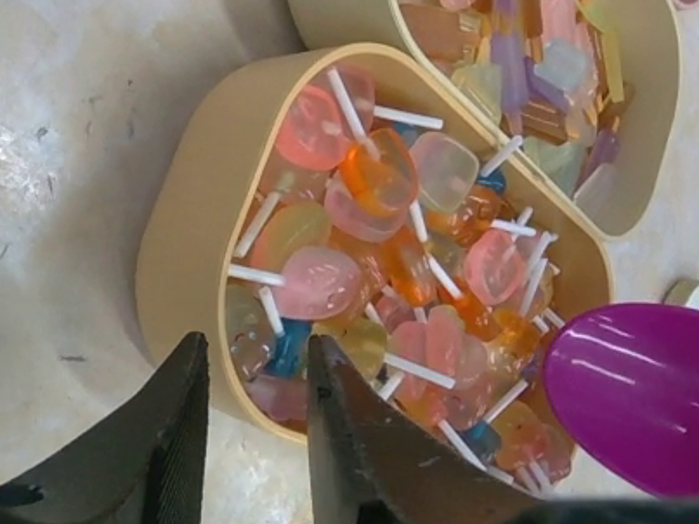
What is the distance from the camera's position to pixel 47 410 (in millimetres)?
178

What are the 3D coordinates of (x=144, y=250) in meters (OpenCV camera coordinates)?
(-0.052, -0.003, 0.184)

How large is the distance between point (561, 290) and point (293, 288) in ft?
0.493

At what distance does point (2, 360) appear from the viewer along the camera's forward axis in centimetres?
16.8

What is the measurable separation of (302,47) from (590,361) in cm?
13.1

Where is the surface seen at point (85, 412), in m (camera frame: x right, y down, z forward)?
(-0.068, 0.039, 0.186)

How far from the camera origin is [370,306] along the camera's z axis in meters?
0.207

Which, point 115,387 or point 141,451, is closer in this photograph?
point 141,451

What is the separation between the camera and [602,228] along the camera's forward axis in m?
0.307

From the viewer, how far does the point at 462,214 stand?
0.228m

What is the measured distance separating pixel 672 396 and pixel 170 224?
162 mm

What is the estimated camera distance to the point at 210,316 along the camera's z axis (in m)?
0.163

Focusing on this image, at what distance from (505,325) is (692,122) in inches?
10.62

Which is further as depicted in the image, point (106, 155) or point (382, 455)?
point (106, 155)

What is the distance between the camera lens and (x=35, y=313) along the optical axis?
17.3 cm

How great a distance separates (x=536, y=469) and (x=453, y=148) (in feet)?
0.410

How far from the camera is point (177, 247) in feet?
0.566

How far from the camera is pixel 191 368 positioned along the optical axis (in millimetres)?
120

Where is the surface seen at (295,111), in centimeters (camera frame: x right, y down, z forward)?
(-1.3, -3.5, 17.5)

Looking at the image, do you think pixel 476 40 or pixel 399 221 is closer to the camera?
pixel 399 221

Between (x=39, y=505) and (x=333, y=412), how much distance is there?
0.049 m

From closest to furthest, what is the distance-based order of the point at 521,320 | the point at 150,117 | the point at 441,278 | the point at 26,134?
1. the point at 26,134
2. the point at 150,117
3. the point at 441,278
4. the point at 521,320

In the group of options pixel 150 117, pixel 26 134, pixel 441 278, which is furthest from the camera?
pixel 441 278
